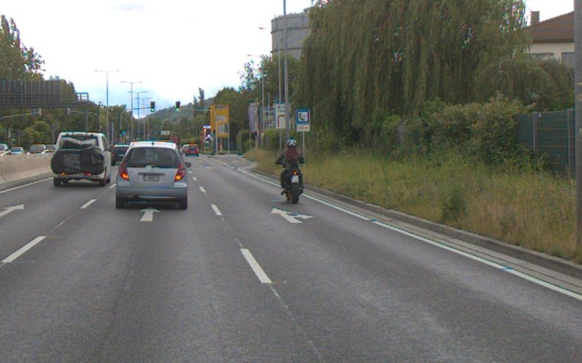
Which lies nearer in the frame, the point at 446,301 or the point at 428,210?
the point at 446,301

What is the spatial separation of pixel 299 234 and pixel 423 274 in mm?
6552

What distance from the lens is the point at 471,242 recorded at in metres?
18.0

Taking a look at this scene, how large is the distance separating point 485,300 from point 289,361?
400 cm

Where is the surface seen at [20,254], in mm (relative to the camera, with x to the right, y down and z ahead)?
(-3808, 990, 14898)

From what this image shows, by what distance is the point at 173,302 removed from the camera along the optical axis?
34.8 feet

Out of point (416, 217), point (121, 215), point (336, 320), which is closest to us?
point (336, 320)

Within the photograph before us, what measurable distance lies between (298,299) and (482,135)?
2154cm

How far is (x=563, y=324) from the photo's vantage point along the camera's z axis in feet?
31.4

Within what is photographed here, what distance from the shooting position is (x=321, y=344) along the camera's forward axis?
27.9 feet

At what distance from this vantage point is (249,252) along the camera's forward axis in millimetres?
16086

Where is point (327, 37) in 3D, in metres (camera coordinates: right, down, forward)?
(1.92, -7.25, 56.45)

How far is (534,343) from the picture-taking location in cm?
864

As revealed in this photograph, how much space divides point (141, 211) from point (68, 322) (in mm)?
17396

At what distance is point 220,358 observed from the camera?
25.6ft

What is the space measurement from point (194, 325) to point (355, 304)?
2.17 meters

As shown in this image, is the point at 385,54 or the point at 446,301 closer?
the point at 446,301

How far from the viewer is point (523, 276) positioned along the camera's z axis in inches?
519

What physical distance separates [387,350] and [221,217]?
1613cm

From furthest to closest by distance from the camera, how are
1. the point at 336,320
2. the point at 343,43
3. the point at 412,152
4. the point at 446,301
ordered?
the point at 343,43 → the point at 412,152 → the point at 446,301 → the point at 336,320

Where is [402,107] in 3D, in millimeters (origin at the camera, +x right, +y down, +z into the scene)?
(5464, -3448, 52564)

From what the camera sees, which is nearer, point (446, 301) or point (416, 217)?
point (446, 301)

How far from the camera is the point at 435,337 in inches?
346
